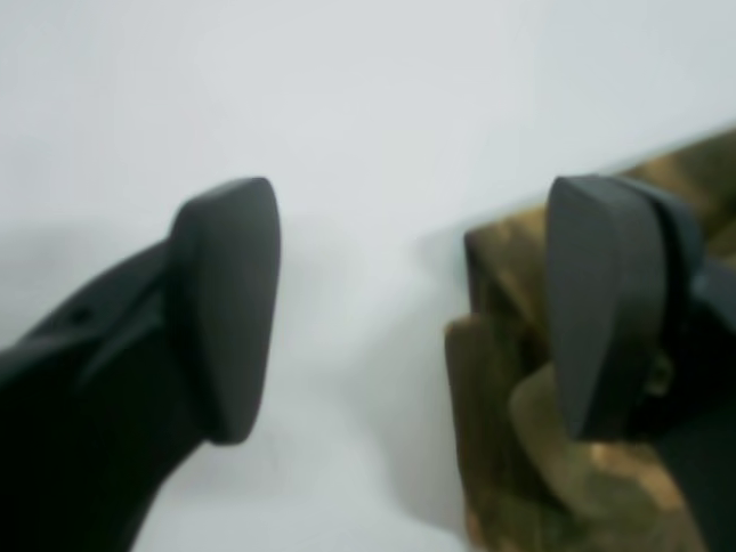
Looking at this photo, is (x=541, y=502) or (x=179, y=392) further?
(x=541, y=502)

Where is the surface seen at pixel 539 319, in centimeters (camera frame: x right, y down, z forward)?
(4.9, 1.2, 17.1)

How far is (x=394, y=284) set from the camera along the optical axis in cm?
19.6

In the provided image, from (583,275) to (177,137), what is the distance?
177mm

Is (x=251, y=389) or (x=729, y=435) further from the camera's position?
(x=251, y=389)

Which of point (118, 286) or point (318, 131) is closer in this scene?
point (118, 286)

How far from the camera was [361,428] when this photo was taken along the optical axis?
206mm

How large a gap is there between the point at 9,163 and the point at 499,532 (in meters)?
0.228

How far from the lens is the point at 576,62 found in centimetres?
16.5

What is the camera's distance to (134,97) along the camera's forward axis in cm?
23.4

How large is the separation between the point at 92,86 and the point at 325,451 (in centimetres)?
16.0

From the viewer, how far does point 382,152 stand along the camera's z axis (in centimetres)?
19.3

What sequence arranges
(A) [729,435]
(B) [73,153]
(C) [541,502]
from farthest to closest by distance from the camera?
(B) [73,153]
(C) [541,502]
(A) [729,435]

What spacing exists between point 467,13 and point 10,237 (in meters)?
0.201

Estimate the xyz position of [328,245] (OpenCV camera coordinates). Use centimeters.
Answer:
(-1.2, -1.0, 20.5)

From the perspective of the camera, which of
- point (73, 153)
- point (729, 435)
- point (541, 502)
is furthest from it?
point (73, 153)

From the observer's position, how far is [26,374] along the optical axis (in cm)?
6.9

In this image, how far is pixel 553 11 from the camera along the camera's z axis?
0.167 m

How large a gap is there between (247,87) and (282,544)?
0.159 m

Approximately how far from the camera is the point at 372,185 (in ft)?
0.642

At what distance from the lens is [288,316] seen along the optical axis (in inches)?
8.41

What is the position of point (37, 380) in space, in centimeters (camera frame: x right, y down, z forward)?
(-3.5, 1.1, 6.9)
